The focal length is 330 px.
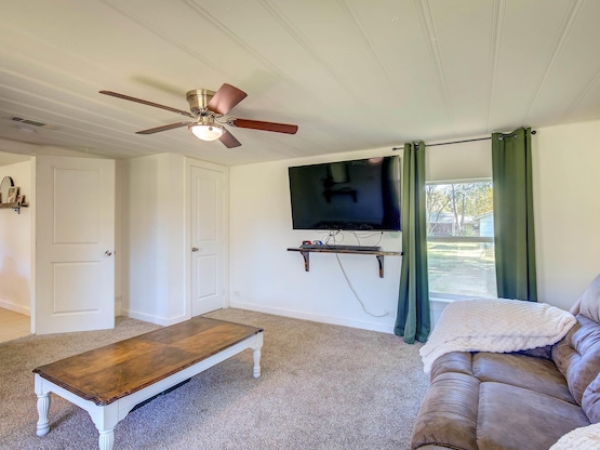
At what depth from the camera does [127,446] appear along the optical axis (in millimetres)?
1857

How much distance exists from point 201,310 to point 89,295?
133 cm

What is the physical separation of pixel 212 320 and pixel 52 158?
2.64 metres

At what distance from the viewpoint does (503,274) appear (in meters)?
3.04

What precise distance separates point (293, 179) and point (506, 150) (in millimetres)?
2252

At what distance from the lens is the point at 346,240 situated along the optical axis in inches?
159

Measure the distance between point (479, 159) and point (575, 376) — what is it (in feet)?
7.55

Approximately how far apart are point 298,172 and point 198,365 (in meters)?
2.52

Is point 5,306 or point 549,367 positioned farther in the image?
point 5,306

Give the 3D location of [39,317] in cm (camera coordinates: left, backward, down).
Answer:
(284, -365, 101)

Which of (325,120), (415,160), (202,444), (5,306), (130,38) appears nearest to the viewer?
(130,38)

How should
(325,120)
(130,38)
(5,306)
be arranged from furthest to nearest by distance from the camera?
(5,306), (325,120), (130,38)

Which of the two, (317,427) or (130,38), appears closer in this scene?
(130,38)

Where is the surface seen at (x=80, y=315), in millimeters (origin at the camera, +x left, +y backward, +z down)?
(2539, -3866, 1045)

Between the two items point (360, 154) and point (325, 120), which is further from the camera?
point (360, 154)

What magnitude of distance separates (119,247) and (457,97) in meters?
4.36

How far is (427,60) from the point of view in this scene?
178cm

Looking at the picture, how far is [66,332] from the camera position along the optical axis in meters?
3.76

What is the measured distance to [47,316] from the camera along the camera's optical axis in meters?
3.70

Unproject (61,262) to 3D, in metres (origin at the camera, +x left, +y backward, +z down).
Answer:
(2.70, -3.78, 0.42)

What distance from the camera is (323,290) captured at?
4181 mm

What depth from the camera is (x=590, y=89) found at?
2.17 metres

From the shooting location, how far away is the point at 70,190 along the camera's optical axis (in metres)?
3.83
